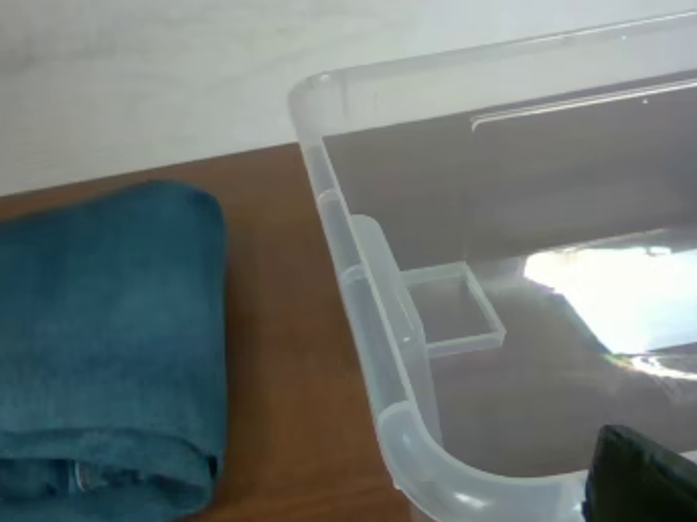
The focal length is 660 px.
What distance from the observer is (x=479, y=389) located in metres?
0.336

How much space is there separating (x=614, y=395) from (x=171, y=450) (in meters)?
0.206

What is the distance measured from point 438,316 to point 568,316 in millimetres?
69

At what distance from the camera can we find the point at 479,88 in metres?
0.363

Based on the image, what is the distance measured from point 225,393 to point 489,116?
20.6 cm

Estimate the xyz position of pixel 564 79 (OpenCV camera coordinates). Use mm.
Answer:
(116, -99, 367)

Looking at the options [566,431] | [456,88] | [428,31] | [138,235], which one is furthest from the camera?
[428,31]

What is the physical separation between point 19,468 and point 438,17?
49.2 cm

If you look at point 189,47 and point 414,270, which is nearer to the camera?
point 414,270

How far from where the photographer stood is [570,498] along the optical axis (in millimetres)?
137

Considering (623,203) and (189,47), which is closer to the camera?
(623,203)

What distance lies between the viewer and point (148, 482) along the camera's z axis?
28.1 cm

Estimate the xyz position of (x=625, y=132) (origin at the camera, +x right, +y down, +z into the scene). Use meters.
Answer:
(0.155, -0.074, 0.389)

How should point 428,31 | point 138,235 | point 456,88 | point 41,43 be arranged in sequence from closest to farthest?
point 456,88
point 138,235
point 41,43
point 428,31

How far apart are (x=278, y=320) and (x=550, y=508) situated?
0.276 m

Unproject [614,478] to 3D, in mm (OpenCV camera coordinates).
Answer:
(36, 29, 94)

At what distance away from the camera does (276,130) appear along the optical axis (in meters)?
0.616

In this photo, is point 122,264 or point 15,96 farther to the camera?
point 15,96

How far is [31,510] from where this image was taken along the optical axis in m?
0.272

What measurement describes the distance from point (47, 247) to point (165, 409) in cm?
16.6

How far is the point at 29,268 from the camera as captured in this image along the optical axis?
371mm

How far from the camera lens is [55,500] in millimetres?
276

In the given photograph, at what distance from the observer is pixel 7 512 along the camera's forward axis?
271 millimetres
